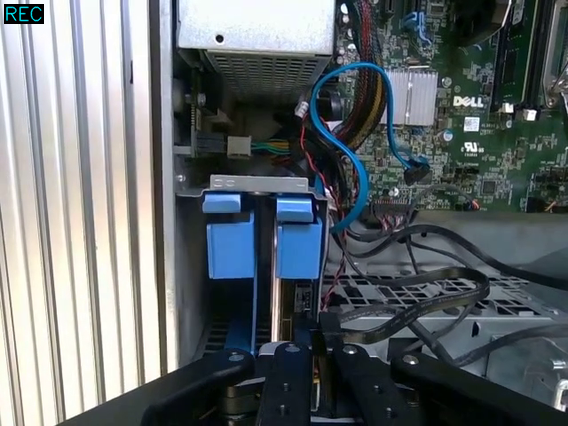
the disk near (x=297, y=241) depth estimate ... 16.2 cm.
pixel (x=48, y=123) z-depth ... 29.3 cm.
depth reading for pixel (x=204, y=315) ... 23.7 cm.
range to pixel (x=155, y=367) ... 34.1 cm.
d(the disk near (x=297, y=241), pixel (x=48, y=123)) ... 25.9 cm.
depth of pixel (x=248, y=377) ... 10.7 cm.
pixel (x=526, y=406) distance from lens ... 8.1 cm.
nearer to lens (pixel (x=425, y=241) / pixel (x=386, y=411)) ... Pixel (x=386, y=411).
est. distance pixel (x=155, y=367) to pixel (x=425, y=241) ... 28.5 cm.
